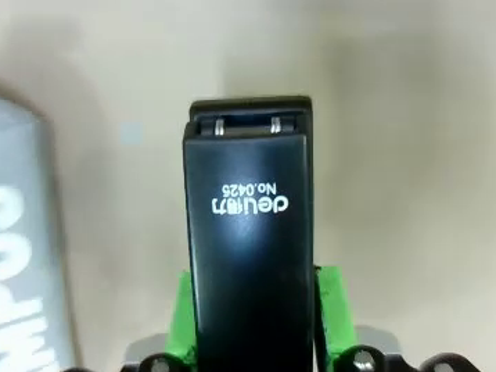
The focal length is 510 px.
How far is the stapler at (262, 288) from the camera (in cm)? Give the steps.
Actual size ~ 2.7 cm
Edges: (191, 290), (314, 288)
Size in pixels = sqrt((314 - 191)**2 + (290 - 288)**2) = 123 px
Depth = focal length * actual size / size in pixels = 510 * 2.7 / 123 = 11.2 cm
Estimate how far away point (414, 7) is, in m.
0.163
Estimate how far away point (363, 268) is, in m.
0.209
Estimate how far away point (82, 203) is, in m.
0.217
